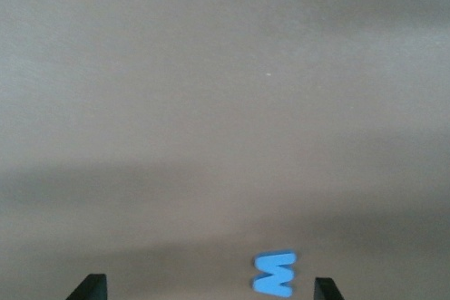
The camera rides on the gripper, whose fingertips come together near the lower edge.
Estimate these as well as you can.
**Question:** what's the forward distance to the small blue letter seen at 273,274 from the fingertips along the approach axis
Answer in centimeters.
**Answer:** About 11.3 centimeters, forward only.

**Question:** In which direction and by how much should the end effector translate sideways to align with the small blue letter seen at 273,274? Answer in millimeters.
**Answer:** Should be 42 millimeters to the right.

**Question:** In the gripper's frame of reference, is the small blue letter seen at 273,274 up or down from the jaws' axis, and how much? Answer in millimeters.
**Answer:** The gripper should go 38 millimeters down.

